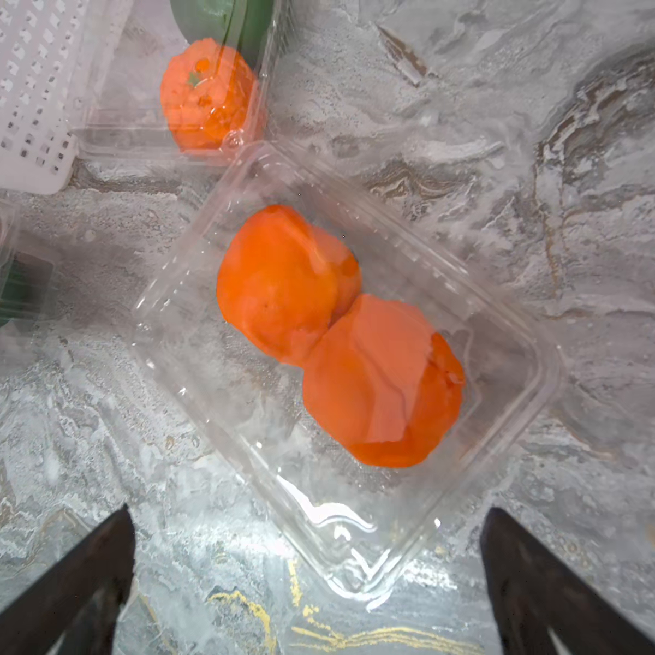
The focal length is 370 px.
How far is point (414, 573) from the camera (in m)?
0.196
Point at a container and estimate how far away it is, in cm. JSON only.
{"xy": [354, 514], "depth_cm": 21.0}
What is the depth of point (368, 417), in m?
0.154
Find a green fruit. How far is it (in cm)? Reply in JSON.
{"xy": [231, 21], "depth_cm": 21.7}
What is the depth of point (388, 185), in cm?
22.6
